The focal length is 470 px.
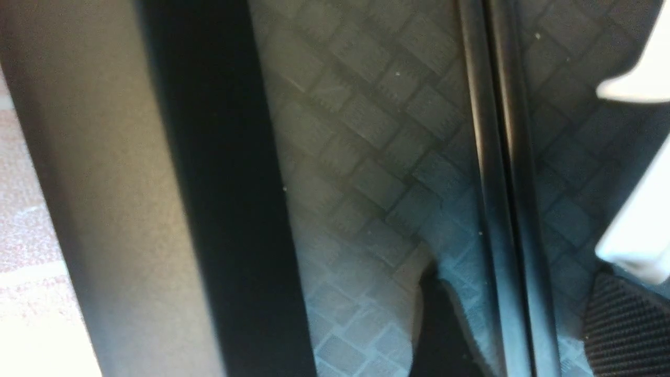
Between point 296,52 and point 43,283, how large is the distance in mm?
88

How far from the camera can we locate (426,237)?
4.38 inches

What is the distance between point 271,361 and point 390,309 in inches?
1.23

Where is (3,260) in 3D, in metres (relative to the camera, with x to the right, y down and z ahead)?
(-0.084, 0.017, 0.120)

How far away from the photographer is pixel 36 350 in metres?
0.13

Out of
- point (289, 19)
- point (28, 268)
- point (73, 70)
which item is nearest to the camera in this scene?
point (73, 70)

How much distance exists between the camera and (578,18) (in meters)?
0.10

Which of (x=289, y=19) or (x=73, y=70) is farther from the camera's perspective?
(x=289, y=19)

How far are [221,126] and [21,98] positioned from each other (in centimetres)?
3.2

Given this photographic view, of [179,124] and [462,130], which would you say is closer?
[179,124]

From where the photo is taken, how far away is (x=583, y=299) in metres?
0.12

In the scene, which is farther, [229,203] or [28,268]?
[28,268]

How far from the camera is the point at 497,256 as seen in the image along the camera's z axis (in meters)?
0.11

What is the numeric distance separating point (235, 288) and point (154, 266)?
0.053ft

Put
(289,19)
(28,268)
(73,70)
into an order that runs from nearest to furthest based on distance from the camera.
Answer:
(73,70), (289,19), (28,268)

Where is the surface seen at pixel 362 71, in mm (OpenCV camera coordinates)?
(5, -26, 101)

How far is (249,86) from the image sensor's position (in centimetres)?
9.7

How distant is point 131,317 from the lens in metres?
0.09

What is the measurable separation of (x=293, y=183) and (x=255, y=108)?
19 millimetres

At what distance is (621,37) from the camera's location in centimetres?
10.0

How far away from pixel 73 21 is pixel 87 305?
0.05m

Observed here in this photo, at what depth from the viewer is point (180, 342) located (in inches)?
3.54

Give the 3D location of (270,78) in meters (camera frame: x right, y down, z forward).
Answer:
(-0.014, -0.025, 0.102)
